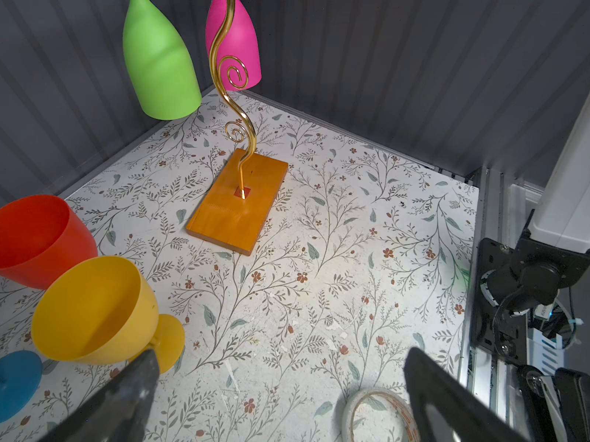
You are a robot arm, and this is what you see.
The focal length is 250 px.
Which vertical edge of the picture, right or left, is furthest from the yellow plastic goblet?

Right.

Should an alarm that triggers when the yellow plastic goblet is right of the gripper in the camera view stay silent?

Yes.

